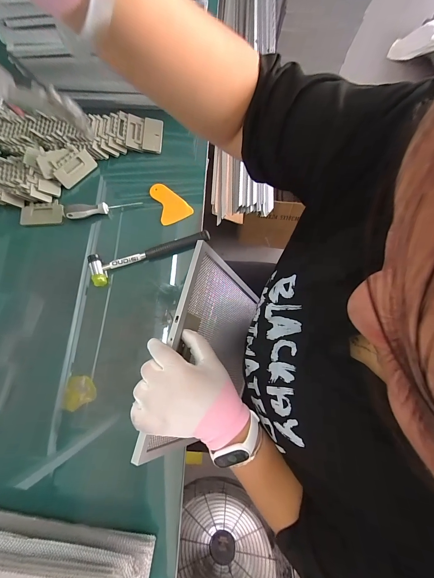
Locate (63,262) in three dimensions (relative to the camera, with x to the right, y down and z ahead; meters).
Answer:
(-0.416, -0.072, 0.697)

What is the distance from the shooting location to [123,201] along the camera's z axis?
945mm

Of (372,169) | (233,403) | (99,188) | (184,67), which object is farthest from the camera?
(99,188)

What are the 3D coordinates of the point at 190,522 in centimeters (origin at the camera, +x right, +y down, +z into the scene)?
(-8.5, 74.9, 82.7)

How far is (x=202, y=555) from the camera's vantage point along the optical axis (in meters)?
0.76

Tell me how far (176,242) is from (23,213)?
32.7 cm

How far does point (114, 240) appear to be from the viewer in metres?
0.59

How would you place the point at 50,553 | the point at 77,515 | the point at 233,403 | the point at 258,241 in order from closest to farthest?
the point at 233,403
the point at 50,553
the point at 77,515
the point at 258,241

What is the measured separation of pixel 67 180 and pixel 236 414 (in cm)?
56.6

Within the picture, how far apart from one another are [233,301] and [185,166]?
1.668ft

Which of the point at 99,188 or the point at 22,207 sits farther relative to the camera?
the point at 99,188

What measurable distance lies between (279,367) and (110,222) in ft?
1.56

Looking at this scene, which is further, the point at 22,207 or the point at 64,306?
the point at 64,306

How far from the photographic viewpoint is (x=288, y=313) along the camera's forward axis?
1.006 ft

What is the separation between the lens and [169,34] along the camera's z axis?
0.18 metres

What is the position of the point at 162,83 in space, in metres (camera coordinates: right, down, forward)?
(-0.046, -0.175, 0.219)

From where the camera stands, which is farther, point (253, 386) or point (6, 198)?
point (6, 198)

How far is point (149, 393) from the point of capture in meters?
0.29

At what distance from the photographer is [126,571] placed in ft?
1.16

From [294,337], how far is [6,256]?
684mm

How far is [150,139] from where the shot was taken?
587mm

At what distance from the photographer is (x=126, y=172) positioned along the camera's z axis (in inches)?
31.03

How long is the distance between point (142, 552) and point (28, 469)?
542 millimetres
